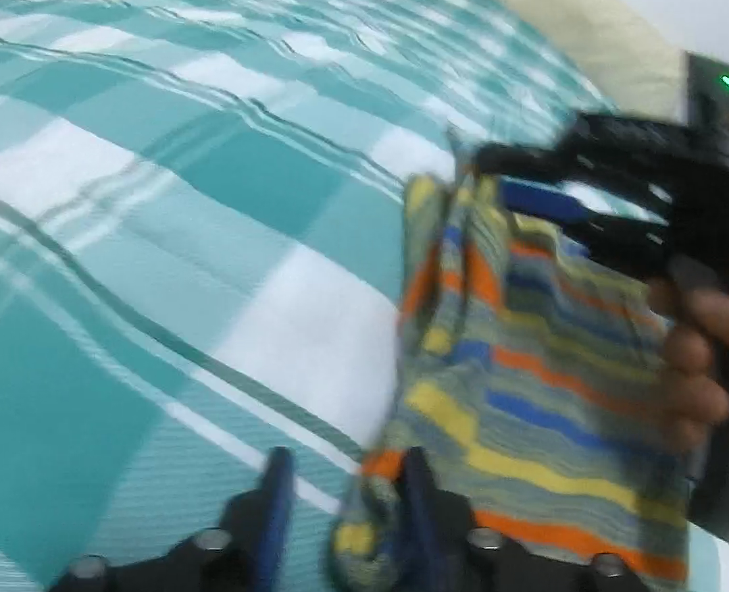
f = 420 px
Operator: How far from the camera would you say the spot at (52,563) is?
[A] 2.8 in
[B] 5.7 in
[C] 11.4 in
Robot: [A] 2.8 in
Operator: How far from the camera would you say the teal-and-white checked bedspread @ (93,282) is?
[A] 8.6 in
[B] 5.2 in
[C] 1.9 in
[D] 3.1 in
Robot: [B] 5.2 in
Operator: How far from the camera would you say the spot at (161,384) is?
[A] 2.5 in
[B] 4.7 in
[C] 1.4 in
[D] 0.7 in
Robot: [B] 4.7 in
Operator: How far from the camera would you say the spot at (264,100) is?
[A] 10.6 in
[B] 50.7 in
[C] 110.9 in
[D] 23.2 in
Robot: [A] 10.6 in
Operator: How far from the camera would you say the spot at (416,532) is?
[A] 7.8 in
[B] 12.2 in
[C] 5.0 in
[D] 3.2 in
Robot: [D] 3.2 in
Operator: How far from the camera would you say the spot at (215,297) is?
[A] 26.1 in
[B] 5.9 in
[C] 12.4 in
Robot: [B] 5.9 in
